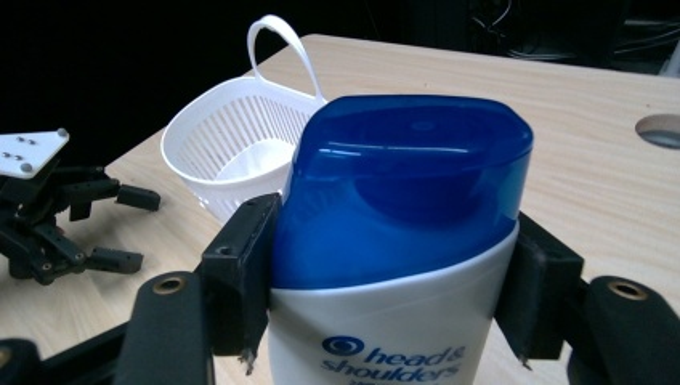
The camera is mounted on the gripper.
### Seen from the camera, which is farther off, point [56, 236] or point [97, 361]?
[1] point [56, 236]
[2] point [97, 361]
1

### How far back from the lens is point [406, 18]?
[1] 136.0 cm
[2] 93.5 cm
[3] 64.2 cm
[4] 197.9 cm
1

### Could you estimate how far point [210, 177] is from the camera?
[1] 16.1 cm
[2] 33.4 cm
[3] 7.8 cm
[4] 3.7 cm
2

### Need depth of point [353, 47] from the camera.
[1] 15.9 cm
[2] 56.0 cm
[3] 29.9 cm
2

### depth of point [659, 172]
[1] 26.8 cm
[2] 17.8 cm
1

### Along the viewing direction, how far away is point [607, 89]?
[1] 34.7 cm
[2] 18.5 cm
1

